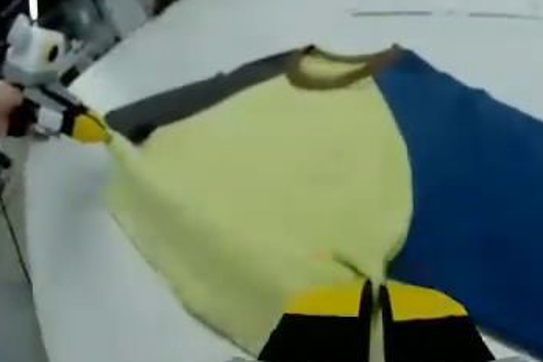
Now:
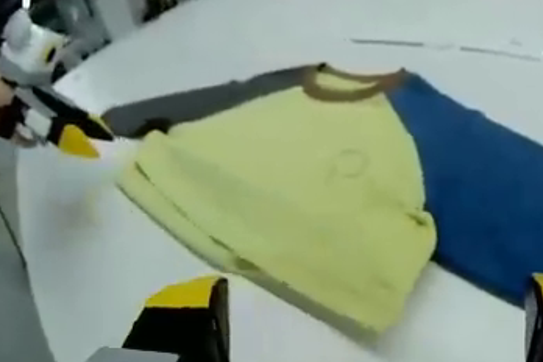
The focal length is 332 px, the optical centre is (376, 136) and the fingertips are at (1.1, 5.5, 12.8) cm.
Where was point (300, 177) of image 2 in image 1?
[274, 181]
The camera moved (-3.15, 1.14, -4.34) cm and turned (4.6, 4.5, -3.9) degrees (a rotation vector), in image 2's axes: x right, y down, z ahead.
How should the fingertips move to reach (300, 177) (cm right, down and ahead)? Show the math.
Match in image 1: (274, 181)
Lens distortion: small
Without the rotation = (274, 181) rotated by (-4.6, -4.5, 3.9) degrees = (239, 202)
Shift in x = 239 - 300 = -61 px
Pixels from centre = 239 - 376 = -137 px
Depth = (focal length × move right - pixels from centre × move ahead) / shift = (332 × (-3.15) - (-137) × (-4.34)) / (-61) = (-1045.8 - 594.58) / (-61) = -1640.38 / (-61) = 26.9 cm
Right of the camera ≈ -6.3 cm
Down from the camera ≈ 3.4 cm
From the fingertips = (right, down, depth) - fingertips = (-6.3, 3.4, 26.9) - (1.1, 5.5, 12.8) = (-7.4, -2.1, 14.1) cm
Would closing now pinch that exact spot? no
